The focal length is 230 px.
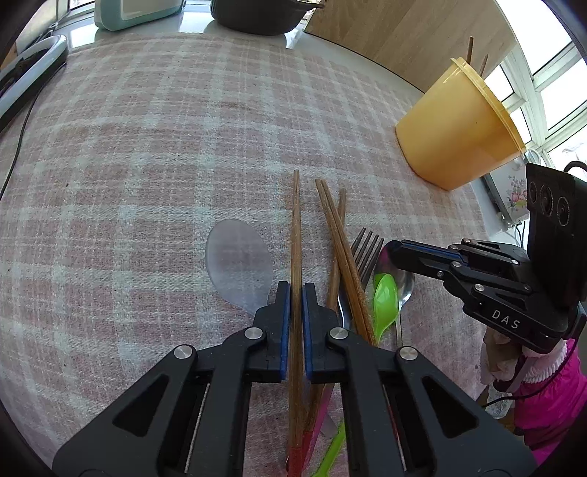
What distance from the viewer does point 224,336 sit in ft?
0.357

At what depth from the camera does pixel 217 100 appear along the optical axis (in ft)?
0.528

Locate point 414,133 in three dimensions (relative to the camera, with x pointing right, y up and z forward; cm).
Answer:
(14.4, 11.8, 22.5)

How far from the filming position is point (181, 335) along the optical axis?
10.0 centimetres

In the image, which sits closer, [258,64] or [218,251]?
[218,251]

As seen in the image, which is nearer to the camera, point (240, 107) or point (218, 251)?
point (218, 251)

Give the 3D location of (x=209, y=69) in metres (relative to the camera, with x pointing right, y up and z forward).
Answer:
(-0.084, 0.162, 0.172)

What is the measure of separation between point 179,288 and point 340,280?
0.098 metres

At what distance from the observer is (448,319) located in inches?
7.33

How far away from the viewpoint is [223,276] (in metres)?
0.113

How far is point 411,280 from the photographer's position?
17.0 centimetres

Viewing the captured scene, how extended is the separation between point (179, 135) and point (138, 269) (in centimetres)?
9.7

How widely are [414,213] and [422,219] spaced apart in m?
0.014

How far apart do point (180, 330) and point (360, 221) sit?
14.8 cm

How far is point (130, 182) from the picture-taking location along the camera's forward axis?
0.370ft

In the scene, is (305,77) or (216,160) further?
(305,77)

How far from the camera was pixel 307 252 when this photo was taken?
14.7cm

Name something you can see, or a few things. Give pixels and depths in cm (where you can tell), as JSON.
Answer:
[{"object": "checked cloth", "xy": [147, 165], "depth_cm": 12.1}, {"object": "green plastic spoon", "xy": [385, 301], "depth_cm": 14.7}, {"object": "metal spoon", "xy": [405, 286], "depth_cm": 16.3}, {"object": "metal fork", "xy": [367, 250], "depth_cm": 16.3}, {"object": "clear plastic spoon", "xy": [239, 264]}, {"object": "yellow cup", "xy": [455, 136], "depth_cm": 17.7}]
